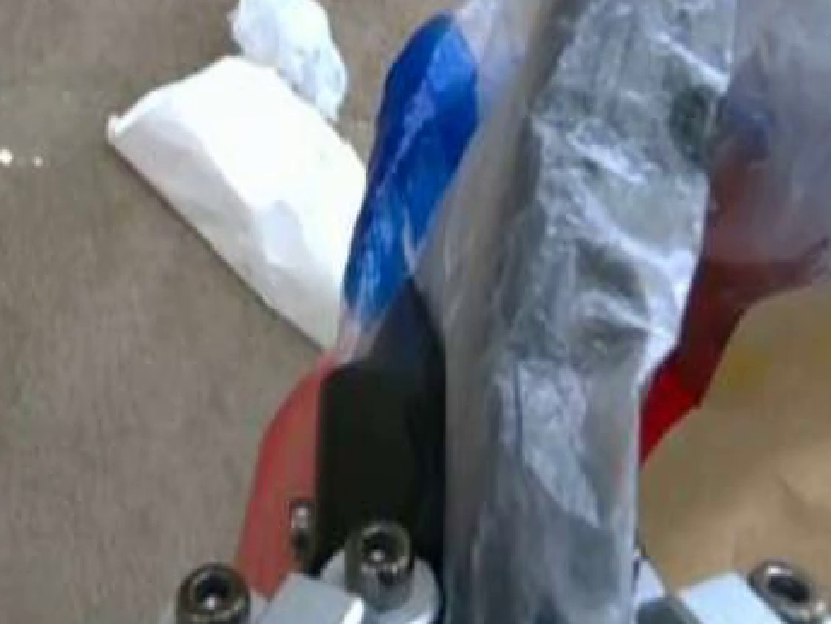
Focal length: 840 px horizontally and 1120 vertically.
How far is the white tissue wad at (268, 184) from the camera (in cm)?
52.0
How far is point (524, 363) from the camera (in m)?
0.095
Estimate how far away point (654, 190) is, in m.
0.099
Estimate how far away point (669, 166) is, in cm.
9.9
